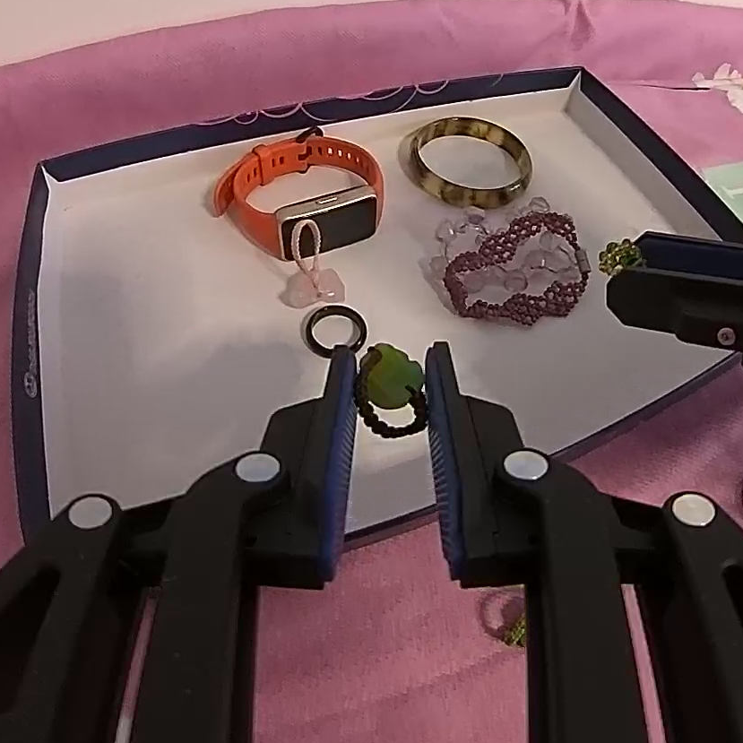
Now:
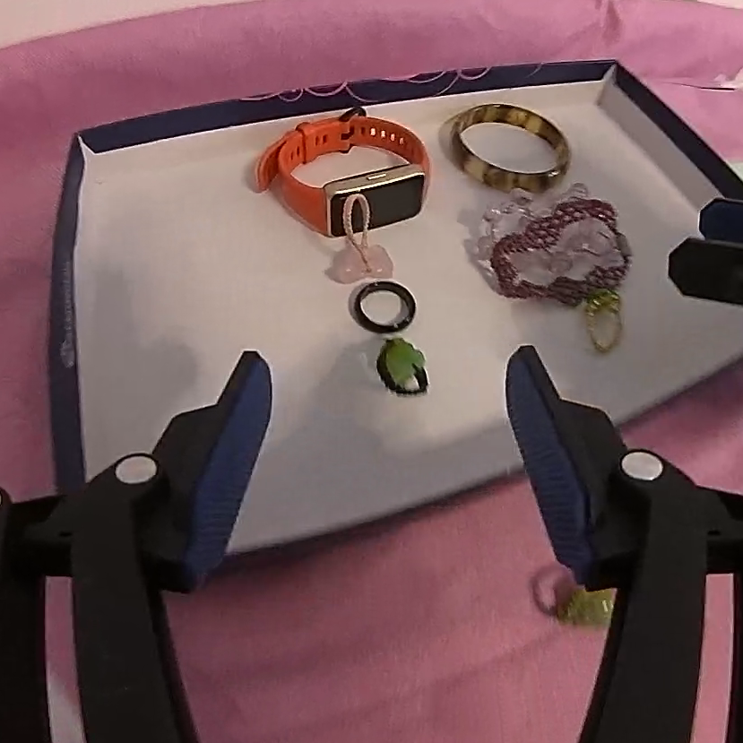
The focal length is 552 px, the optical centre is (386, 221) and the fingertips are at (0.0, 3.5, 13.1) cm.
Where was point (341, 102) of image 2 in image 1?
[297, 123]
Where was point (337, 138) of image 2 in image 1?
[294, 159]
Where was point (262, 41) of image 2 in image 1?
[222, 61]
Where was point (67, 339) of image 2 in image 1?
[30, 369]
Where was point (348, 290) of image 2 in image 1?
[300, 315]
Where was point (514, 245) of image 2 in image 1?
[467, 263]
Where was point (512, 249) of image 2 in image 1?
[464, 268]
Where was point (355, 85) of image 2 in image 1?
[310, 105]
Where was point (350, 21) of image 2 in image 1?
[309, 38]
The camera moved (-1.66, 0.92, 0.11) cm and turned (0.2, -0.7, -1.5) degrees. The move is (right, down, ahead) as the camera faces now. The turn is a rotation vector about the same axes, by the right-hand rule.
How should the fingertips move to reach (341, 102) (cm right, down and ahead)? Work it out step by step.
Same point in image 1: (297, 123)
Lens distortion: small
With the camera's turn undone = (297, 123) rotated by (-0.2, 0.7, 1.5) degrees = (307, 123)
Disparity in x = 307 - 341 = -34 px
Pixels from centre = 307 - 386 = -79 px
Depth = (focal length * move right - pixels from centre * move ahead) / disparity = (552 * (-1.66) - (-79) * 0.11) / (-34) = (-916.32 - (-8.69)) / (-34) = -907.63 / (-34) = 26.7 cm
Right of the camera = (x - centre x) * depth / focal length = (341 - 386) * 26.7 / 552 = -2.2 cm
Down from the camera = (y - centre y) * depth / focal length = (102 - 221) * 26.7 / 552 = -5.8 cm
From the fingertips = (right, down, depth) - fingertips = (-2.2, -5.8, 26.7) - (0.0, 3.5, 13.1) = (-2.2, -9.3, 13.6) cm
Between the fingers? no
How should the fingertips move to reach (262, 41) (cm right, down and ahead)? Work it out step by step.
Same point in image 1: (222, 61)
Lens distortion: too large to triangulate
Depth ~ 29.2 cm
Right of the camera ~ -7.0 cm
Down from the camera ~ -10.1 cm
From the fingertips = (right, down, depth) - fingertips = (-7.0, -10.1, 29.2) - (0.0, 3.5, 13.1) = (-7.0, -13.6, 16.1) cm
Between the fingers? no
